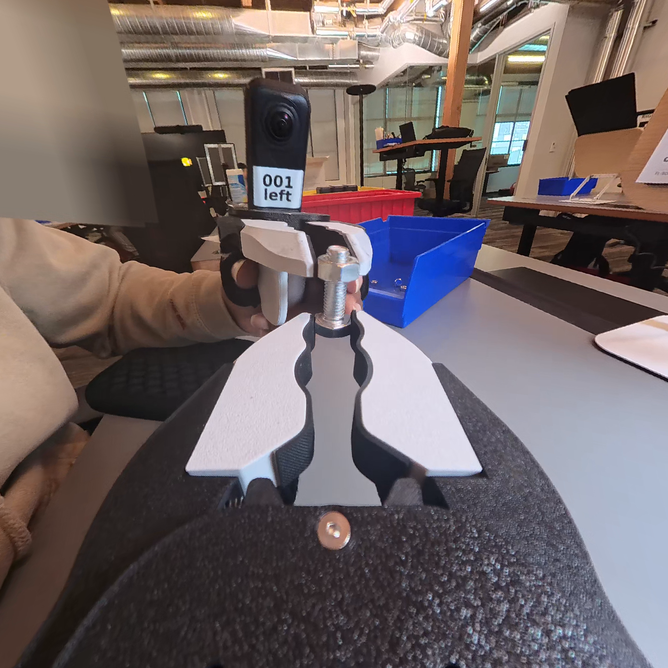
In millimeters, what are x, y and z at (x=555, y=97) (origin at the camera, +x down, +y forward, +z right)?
(-3202, 3802, 3004)

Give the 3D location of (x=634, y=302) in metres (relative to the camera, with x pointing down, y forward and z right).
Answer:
(-0.046, 0.414, 0.443)

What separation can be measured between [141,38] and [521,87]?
5.710 metres

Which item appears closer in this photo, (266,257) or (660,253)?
(266,257)

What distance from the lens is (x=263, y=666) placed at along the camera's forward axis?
0.037 m

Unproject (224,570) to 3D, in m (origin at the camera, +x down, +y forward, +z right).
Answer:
(0.038, 0.045, -0.017)

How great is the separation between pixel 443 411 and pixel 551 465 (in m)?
0.192

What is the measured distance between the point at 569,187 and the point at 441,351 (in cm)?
241.1

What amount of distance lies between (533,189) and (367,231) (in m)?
5.274

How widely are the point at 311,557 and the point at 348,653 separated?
0.47 inches

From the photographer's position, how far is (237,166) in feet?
8.301

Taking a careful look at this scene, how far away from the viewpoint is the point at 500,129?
16.181 ft

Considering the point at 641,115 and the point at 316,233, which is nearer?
the point at 316,233

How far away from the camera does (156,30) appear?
3.871 m

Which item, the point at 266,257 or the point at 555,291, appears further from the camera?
the point at 555,291

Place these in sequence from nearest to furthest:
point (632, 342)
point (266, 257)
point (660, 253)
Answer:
point (266, 257) → point (632, 342) → point (660, 253)

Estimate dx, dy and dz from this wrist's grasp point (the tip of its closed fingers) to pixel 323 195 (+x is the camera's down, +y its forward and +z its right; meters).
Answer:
(-0.467, 0.816, -0.035)

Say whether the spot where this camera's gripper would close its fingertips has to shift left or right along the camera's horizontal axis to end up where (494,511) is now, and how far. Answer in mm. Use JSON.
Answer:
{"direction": "right", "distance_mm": 32}

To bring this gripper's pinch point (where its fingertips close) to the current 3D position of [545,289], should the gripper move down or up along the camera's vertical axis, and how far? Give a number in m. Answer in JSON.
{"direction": "up", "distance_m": 0.067}

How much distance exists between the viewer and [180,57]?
436.1cm

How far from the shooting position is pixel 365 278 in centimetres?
21.0

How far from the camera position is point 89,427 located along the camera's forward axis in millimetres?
386

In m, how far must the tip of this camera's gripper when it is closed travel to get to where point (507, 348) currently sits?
0.279

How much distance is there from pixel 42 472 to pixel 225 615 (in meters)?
0.294

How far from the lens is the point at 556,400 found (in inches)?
10.05

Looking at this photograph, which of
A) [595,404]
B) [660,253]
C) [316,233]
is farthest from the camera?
[660,253]

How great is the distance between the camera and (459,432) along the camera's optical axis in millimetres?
72
